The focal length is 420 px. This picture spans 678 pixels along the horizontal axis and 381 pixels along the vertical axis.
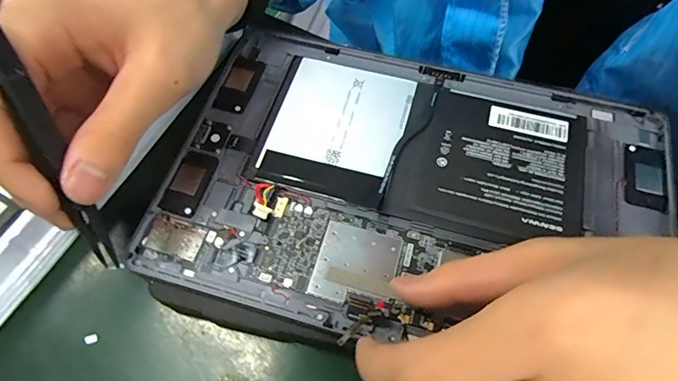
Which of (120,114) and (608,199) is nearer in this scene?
(120,114)

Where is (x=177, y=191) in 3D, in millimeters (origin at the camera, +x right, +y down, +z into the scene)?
(-86, 1, 222)

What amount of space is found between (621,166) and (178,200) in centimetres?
23.8

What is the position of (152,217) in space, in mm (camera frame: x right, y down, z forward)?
(-95, 14, 213)

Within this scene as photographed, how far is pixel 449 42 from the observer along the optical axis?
0.266 meters

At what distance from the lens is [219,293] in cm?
19.6

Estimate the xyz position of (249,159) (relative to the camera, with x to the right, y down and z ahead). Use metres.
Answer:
(-0.050, -0.017, 0.233)

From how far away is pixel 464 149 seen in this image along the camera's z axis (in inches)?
9.21

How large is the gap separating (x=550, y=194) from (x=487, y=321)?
0.118m

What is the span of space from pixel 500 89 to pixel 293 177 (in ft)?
0.437

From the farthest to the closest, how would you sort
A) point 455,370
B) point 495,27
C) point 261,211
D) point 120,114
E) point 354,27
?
point 354,27
point 495,27
point 261,211
point 120,114
point 455,370

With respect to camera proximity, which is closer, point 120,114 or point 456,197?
point 120,114

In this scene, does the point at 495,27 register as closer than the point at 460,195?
No

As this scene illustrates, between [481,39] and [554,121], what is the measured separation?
6.5 centimetres

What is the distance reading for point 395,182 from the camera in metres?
0.224

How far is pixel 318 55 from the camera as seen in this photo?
26.7 centimetres

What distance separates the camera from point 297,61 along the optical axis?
0.868 feet

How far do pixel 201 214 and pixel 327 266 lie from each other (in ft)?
0.233

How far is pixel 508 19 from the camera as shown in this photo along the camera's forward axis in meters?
0.238

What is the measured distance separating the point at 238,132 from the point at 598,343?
0.640 ft

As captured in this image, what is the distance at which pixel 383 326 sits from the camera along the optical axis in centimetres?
19.1

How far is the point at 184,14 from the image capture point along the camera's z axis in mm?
189

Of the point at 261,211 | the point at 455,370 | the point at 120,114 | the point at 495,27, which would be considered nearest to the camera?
the point at 455,370
